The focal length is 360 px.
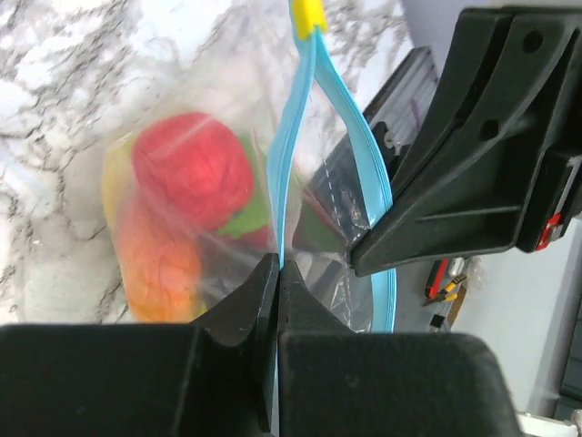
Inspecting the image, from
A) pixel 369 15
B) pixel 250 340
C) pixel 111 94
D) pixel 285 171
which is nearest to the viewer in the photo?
pixel 250 340

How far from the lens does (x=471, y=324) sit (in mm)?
2498

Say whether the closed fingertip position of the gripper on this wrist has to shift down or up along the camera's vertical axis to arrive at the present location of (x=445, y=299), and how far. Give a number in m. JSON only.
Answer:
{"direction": "down", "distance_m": 0.168}

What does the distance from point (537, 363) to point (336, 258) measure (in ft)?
8.43

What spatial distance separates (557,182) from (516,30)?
0.205ft

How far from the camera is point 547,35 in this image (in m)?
0.12

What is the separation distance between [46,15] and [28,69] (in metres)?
0.04

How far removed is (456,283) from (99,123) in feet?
2.69

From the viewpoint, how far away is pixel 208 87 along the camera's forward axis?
0.36m

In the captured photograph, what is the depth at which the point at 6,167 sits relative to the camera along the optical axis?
0.837 feet

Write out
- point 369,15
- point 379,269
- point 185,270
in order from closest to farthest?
point 379,269, point 185,270, point 369,15

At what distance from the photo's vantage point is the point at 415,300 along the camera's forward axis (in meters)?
0.77

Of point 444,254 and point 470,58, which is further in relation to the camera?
point 444,254

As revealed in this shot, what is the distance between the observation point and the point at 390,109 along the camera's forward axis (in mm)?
609

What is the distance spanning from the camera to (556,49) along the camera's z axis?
120 mm

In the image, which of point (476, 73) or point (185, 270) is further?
point (185, 270)

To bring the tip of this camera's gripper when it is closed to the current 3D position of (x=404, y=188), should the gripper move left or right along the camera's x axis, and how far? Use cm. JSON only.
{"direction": "right", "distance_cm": 5.5}

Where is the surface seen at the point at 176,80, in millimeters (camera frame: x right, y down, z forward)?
(-111, -135, 337)

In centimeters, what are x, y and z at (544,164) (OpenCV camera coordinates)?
(10.5, -2.4, 14.8)

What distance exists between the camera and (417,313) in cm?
78.4

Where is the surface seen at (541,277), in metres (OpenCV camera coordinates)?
(1.684, 0.368, 2.391)

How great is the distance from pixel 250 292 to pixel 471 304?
2.86 metres

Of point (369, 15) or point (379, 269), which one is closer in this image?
point (379, 269)

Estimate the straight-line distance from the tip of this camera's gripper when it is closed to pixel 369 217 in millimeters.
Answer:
48

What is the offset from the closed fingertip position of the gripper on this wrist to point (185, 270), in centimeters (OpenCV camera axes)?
(-6.0, 1.1, 7.0)

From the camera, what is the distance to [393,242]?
0.531 ft

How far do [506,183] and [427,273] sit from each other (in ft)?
2.23
